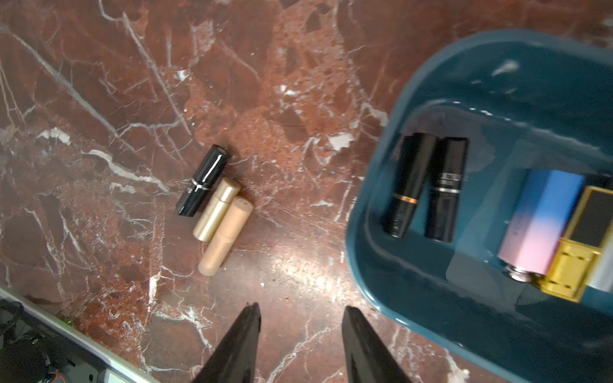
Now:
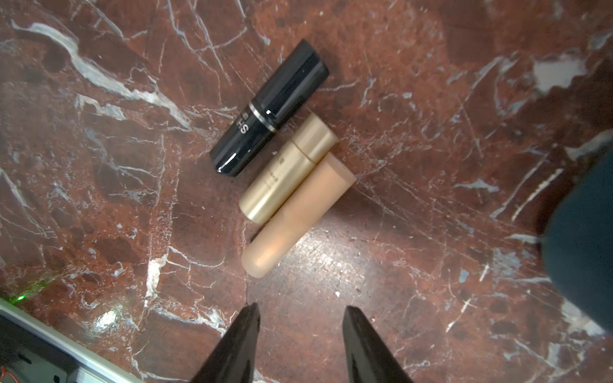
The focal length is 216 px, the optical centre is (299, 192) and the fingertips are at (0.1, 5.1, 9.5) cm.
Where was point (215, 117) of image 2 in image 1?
[181, 185]
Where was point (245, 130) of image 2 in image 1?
[190, 191]
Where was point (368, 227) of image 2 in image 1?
[270, 237]
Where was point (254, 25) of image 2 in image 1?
[195, 137]
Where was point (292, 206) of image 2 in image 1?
[220, 230]
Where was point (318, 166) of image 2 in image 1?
[230, 205]
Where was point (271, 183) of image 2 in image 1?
[207, 218]
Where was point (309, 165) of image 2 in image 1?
[225, 205]
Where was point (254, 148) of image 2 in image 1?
[198, 200]
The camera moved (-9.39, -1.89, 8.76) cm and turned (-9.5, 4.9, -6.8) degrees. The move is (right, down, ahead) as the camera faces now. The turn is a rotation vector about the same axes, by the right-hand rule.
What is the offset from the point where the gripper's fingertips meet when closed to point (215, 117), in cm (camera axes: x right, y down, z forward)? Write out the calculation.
In image 1: (181, 185)
Lens distortion: small
Corrected for the turn = (181, 185) rotated by (9.5, -4.9, 6.8) degrees = (156, 131)
Shift in x = 156 - 215 = -59 px
Pixels from centre = 156 - 299 = -143 px
Depth = (focal length × move right - pixels from centre × move ahead) / shift = (216 × (-9.39) - (-143) × 8.76) / (-59) = (-2028.24 - (-1252.68)) / (-59) = -775.56 / (-59) = 13.1 cm
Right of the camera ≈ -5.2 cm
Down from the camera ≈ -4.3 cm
From the fingertips = (right, down, depth) - fingertips = (-5.2, -4.3, 13.1) - (0.1, 5.1, 9.5) = (-5.3, -9.4, 3.6) cm
Between the fingers? no
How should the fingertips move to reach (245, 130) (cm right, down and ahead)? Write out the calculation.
In image 1: (190, 191)
Lens distortion: small
Corrected for the turn = (190, 191) rotated by (9.5, -4.9, 6.8) degrees = (166, 139)
Shift in x = 166 - 245 = -79 px
Pixels from centre = 166 - 299 = -133 px
Depth = (focal length × move right - pixels from centre × move ahead) / shift = (216 × (-9.39) - (-133) × 8.76) / (-79) = (-2028.24 - (-1165.08)) / (-79) = -863.16 / (-79) = 10.9 cm
Right of the camera ≈ -2.7 cm
Down from the camera ≈ -2.9 cm
From the fingertips = (right, down, depth) - fingertips = (-2.7, -2.9, 10.9) - (0.1, 5.1, 9.5) = (-2.8, -8.0, 1.4) cm
Between the fingers? no
